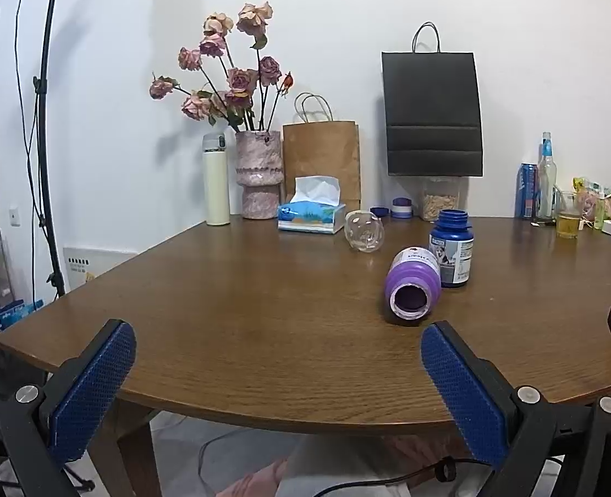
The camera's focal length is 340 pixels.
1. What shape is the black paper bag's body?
Roughly rectangular
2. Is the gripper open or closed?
The gripper is open.
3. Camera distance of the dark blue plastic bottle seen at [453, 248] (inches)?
16.3 inches
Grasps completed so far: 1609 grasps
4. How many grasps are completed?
So far, 1609 grasps have been completed.
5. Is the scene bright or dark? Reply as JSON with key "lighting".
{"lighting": "bright"}
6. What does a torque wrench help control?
How tightly a bolt is turned
